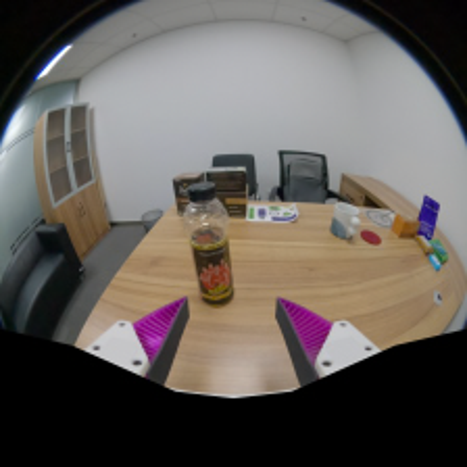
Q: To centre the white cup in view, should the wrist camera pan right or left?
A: Right
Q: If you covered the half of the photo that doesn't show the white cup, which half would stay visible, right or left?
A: Right
